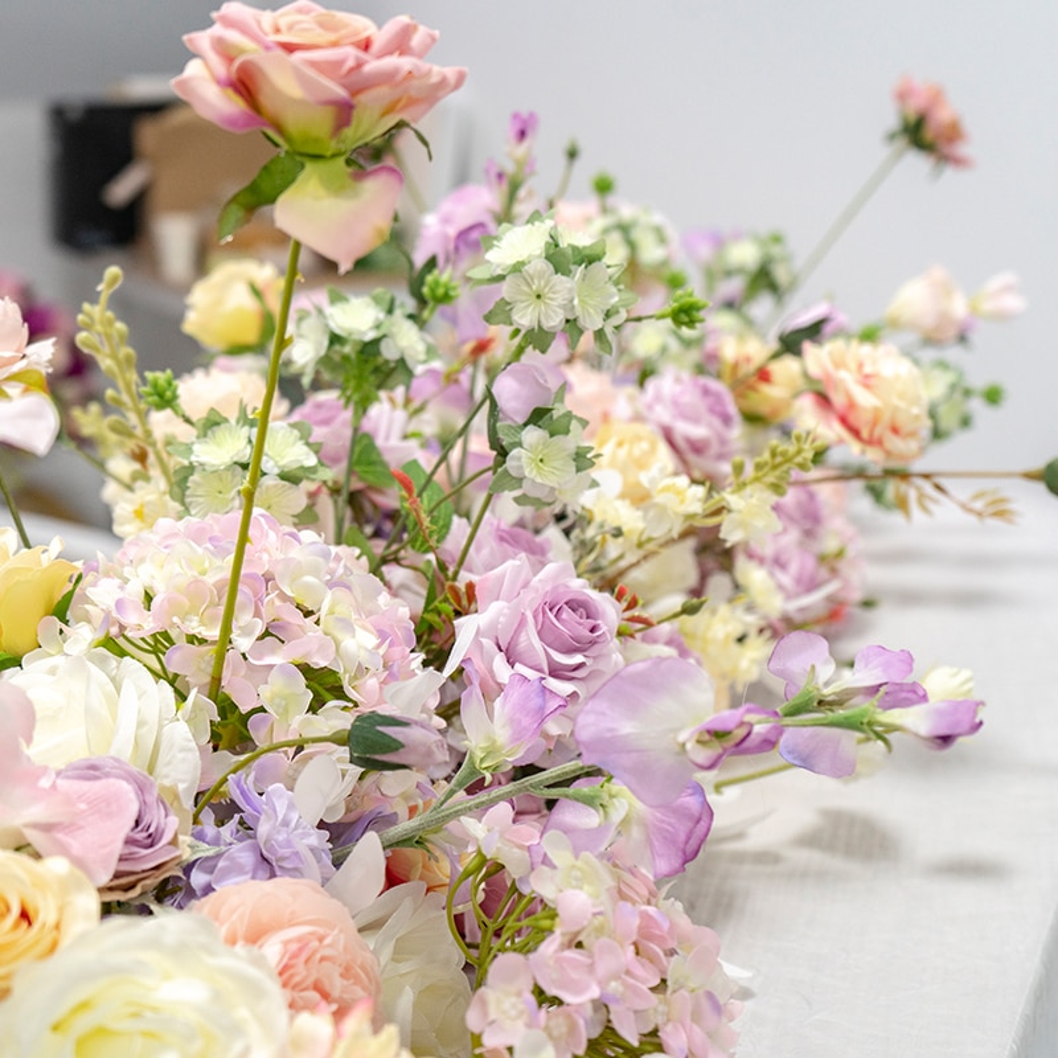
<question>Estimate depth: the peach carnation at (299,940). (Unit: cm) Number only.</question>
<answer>66.4</answer>
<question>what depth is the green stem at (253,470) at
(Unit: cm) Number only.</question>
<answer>71.8</answer>
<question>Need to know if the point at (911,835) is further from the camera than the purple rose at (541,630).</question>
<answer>yep</answer>
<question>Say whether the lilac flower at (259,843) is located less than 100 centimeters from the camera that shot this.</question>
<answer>yep</answer>
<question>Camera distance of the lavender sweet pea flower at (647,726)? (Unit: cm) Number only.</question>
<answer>64.7</answer>
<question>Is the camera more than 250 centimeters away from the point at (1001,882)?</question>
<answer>nope</answer>
